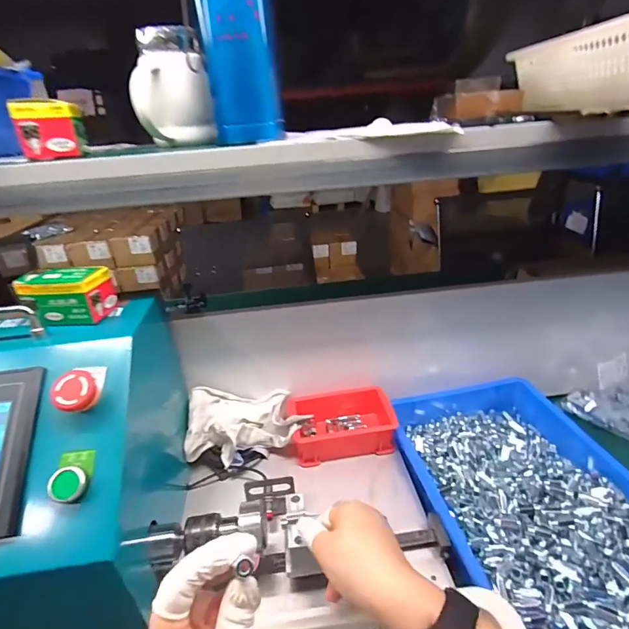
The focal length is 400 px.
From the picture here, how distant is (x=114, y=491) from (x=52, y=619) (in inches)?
10.39

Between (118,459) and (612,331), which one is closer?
(118,459)

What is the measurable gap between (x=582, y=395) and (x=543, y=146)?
0.438m

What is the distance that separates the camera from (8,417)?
371mm

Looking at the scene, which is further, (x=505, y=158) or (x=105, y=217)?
(x=105, y=217)

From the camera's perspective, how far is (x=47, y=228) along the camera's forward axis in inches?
82.57

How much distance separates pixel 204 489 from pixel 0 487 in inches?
10.04

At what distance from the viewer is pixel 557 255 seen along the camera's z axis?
146.8 centimetres

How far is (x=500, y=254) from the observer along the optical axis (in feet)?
6.728

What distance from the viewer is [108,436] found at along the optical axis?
1.228 feet

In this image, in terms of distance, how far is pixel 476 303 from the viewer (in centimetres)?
69.2

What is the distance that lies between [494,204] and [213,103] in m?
2.140

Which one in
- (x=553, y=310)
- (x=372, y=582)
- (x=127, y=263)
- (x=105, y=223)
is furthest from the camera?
(x=105, y=223)

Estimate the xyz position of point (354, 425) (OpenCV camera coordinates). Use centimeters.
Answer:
(6.2, 17.3, 62.2)

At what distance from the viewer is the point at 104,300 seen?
45.8 centimetres

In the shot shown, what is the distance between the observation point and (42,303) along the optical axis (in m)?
0.431

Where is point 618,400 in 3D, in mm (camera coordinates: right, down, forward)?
(488, 137, 641)

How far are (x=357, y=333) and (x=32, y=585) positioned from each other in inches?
22.43

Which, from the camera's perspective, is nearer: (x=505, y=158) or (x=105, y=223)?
(x=505, y=158)

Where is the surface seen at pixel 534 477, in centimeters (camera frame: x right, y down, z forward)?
(28.2, 20.8, 51.1)

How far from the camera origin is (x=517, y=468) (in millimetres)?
532

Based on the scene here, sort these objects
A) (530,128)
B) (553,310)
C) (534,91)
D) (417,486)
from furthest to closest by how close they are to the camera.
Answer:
(553,310) > (534,91) > (417,486) > (530,128)

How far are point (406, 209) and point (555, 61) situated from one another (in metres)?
1.981
